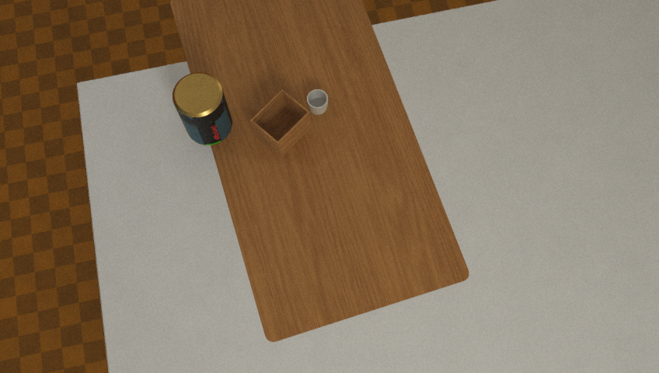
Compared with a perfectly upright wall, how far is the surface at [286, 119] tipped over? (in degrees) 90°
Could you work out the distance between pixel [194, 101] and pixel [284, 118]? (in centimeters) 16.5 centimeters
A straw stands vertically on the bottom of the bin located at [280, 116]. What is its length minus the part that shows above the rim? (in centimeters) 5.2 centimeters
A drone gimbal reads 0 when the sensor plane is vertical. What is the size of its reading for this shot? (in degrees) 70°
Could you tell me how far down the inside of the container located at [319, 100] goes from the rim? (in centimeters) 2.3 centimeters
